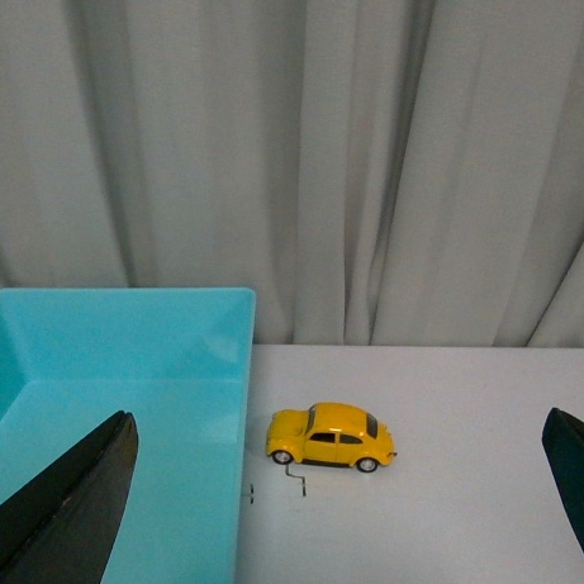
> The car seen at <333, 433> closer than 700 millimetres to the fingertips?
yes
